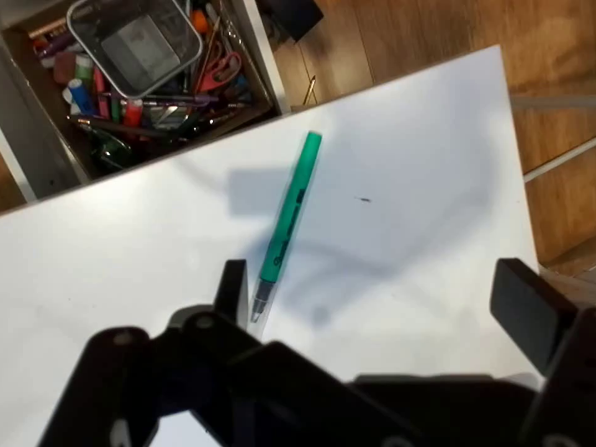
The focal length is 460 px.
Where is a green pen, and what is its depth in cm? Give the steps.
Position in the image: (293, 199)
Edge pixels: (253, 322), (316, 133)
Size in pixels = √((316 − 253)² + (322 − 133)²) = 199 px
True size ≈ 12.4 cm
Distance = focal length × true size / size in pixels = 460 × 12.4 / 199 = 28.7 cm
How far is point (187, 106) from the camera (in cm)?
56.3
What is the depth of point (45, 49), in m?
0.53
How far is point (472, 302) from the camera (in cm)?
31.7
